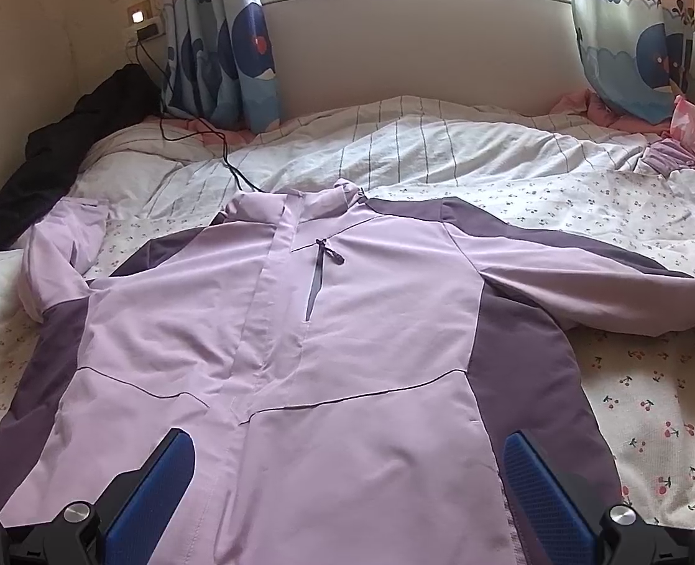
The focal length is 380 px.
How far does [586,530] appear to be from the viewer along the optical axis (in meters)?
0.056

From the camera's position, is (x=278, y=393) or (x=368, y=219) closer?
(x=278, y=393)

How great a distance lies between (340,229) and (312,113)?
67.9 cm

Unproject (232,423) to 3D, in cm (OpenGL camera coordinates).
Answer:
(-8.9, -10.8, -27.1)

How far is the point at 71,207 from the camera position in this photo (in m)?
0.617

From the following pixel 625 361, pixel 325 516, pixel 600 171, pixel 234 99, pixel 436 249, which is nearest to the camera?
pixel 325 516

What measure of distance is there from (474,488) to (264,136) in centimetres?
94.7

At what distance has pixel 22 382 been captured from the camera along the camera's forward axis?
0.952 ft

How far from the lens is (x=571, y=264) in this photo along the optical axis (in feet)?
1.082

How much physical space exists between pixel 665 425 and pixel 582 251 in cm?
21.0

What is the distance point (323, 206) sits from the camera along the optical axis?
0.523m

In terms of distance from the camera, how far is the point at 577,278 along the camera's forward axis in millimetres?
310

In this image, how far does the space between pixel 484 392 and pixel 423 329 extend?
8.4cm

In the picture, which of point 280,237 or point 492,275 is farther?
point 280,237

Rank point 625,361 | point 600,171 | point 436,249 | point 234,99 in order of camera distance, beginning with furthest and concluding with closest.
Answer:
1. point 234,99
2. point 600,171
3. point 436,249
4. point 625,361

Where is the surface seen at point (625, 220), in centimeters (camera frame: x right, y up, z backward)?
(46.1, 11.8, -50.8)

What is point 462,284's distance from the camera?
0.350 m

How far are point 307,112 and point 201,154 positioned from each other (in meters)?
0.335

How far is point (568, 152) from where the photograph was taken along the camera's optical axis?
0.660m

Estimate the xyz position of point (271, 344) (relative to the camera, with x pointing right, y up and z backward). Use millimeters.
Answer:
(-71, -57, -349)

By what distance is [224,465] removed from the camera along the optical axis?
23.2 centimetres

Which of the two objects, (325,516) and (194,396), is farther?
(194,396)

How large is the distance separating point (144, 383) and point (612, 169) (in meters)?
0.829
